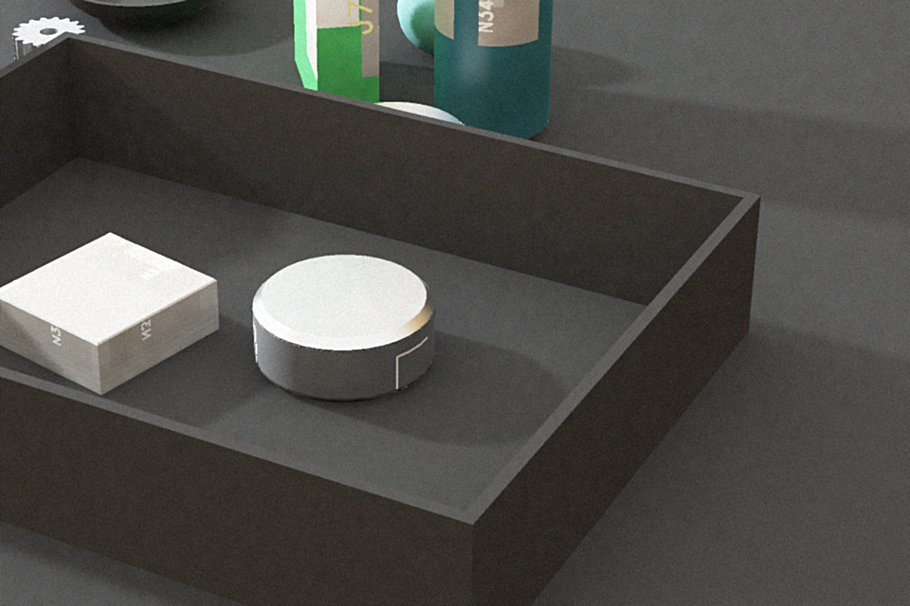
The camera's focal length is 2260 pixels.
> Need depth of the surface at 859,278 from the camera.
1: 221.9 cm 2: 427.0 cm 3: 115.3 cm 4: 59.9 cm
3
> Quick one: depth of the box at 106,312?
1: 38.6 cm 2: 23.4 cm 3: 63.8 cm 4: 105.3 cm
4
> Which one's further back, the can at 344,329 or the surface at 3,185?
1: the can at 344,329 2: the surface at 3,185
2
